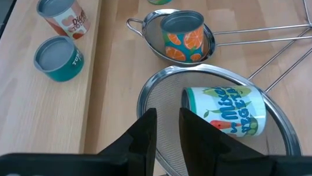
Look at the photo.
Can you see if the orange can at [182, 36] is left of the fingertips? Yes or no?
no
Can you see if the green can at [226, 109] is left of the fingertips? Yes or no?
no
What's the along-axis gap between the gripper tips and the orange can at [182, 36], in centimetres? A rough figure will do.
Close to 17 centimetres.
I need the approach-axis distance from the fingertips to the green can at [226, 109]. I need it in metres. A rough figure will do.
Approx. 0.09 metres.
